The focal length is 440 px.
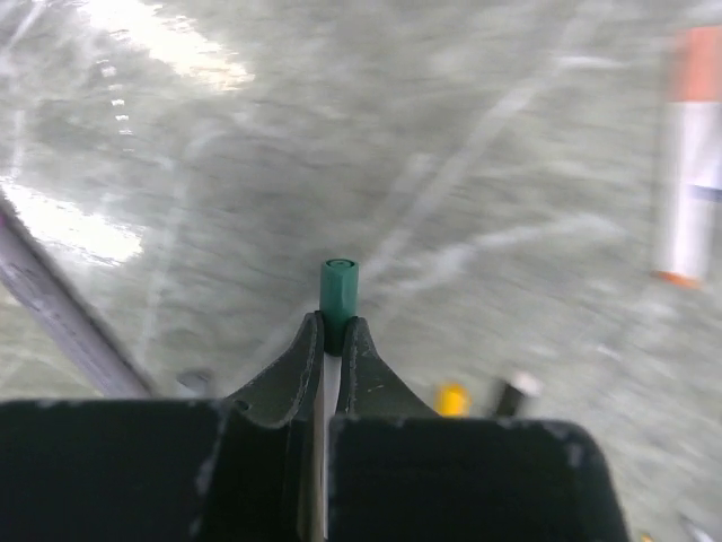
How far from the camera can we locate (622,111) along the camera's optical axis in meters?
0.20

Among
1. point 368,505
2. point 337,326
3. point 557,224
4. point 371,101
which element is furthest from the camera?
point 557,224

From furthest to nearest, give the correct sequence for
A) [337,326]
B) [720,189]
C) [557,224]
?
[720,189]
[557,224]
[337,326]

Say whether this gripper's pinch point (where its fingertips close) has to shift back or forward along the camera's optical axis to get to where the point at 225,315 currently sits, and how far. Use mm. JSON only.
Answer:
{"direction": "forward", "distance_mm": 20}

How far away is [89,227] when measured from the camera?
5.72 inches

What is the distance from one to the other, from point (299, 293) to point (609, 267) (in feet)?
0.53

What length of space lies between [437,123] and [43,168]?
137 millimetres

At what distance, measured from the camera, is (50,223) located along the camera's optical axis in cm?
14.1

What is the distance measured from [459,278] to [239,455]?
0.17 m

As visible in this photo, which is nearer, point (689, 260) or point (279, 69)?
point (279, 69)

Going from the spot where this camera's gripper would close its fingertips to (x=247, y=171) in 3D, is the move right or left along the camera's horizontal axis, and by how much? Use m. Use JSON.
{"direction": "left", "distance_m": 0.034}

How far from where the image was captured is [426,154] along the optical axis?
17.5cm

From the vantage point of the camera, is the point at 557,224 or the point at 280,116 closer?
the point at 280,116

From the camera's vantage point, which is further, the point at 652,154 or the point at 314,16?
the point at 652,154

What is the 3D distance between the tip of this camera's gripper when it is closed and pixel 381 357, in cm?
5.4

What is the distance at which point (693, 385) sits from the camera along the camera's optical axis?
27.9 centimetres

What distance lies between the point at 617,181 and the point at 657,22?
0.07 metres

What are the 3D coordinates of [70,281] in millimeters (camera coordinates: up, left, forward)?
(-3, 98, 148)

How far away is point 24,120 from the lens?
131mm

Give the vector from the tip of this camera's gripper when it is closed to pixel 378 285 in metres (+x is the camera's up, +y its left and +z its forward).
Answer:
(0.013, -0.014, 0.037)

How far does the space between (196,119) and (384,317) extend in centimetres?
10.6

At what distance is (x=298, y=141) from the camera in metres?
0.16

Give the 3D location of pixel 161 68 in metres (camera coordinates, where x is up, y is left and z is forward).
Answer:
(0.065, 0.063, 0.139)

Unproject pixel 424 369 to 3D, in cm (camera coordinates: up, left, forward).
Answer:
(-4.5, -3.1, 20.7)

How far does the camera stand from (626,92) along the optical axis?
19.7cm

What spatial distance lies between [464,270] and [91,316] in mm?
148

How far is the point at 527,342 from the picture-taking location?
22.2cm
